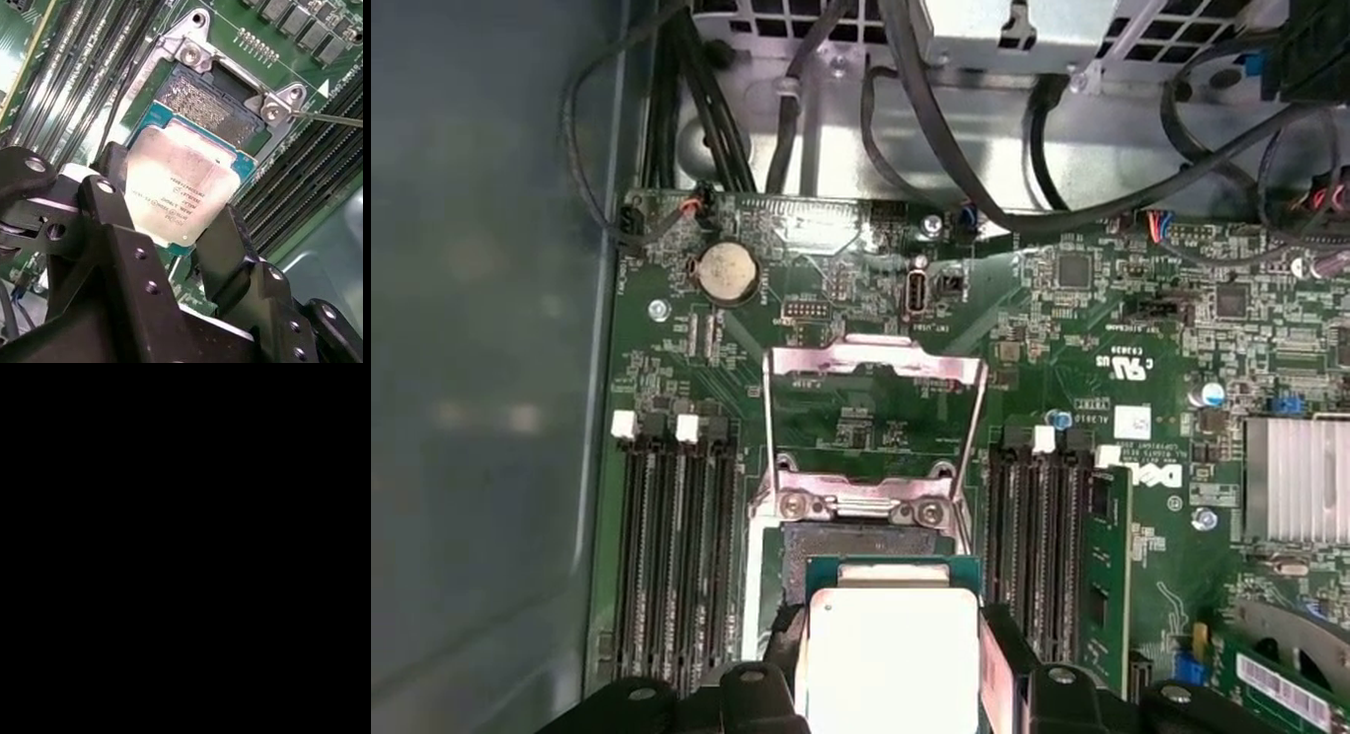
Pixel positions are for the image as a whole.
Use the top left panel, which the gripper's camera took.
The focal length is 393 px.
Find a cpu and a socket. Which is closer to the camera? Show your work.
Cpu: at (183, 179), depth: about 14.9 cm
Socket: at (204, 98), depth: about 18.0 cm
Depths: 14.9 < 18.0
Answer: cpu
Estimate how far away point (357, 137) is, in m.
0.186
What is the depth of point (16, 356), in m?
0.062
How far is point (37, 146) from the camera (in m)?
0.199
